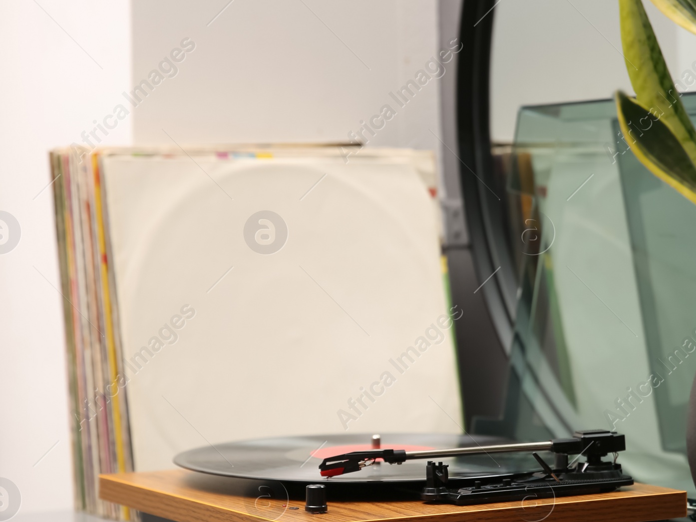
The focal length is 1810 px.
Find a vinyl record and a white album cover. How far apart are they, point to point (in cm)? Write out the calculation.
Vinyl record: at (321, 448), depth ≈ 142.7 cm
White album cover: at (278, 298), depth ≈ 175.3 cm
Offset in the image plane ≈ 14.2 cm
Depth offset = 175.3 - 142.7 = 32.6 cm
Total distance = √(offset in the image plane² + depth offset²) = √(14.2² + 32.6²) = 35.6 cm
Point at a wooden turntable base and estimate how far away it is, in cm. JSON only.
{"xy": [373, 519], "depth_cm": 123.6}
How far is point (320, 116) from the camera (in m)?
1.917
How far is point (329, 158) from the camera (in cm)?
181.0
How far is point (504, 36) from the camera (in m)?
1.889
